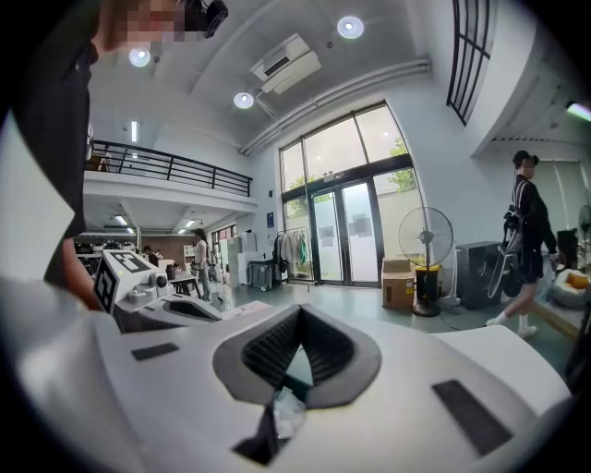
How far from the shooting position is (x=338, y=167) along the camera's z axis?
3299 millimetres

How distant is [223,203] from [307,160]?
9.197 ft

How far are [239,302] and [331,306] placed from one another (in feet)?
6.422

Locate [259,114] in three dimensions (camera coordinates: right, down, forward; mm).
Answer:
(-1456, -4241, 3905)

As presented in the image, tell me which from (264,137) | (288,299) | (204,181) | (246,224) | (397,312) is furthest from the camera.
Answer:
(246,224)

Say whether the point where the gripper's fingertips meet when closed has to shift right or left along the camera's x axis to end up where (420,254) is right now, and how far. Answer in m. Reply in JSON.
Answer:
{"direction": "right", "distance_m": 1.805}

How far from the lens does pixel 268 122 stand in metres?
4.217

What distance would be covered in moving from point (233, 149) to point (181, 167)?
2.046 m

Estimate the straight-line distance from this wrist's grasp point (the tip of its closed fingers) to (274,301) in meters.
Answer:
3.009

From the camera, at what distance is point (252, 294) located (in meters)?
3.246

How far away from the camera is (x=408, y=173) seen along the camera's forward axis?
7.825ft

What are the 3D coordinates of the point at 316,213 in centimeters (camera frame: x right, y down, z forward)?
(42.0, -54.7, 364.3)

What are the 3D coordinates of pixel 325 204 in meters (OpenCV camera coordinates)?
(0.642, -0.766, 3.492)

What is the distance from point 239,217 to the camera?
5.236 meters

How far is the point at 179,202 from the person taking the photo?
2811mm

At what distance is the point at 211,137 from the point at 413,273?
6379 mm

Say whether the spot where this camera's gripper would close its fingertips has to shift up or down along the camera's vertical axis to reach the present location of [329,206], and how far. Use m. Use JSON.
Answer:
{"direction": "up", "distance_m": 0.761}

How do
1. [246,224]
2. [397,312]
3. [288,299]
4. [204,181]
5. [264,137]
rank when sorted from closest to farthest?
[397,312], [288,299], [204,181], [264,137], [246,224]

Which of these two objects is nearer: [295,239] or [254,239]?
[295,239]

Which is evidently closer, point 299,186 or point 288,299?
point 288,299

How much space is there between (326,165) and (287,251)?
249.4 cm

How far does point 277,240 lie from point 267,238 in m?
0.772

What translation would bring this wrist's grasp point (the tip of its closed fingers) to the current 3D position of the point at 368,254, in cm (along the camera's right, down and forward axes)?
(152.0, 38.9, 278.3)

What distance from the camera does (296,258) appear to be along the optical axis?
3.400m

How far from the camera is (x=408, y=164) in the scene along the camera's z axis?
2317 millimetres

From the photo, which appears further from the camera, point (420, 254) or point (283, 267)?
point (283, 267)

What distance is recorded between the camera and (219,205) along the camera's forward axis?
3673mm
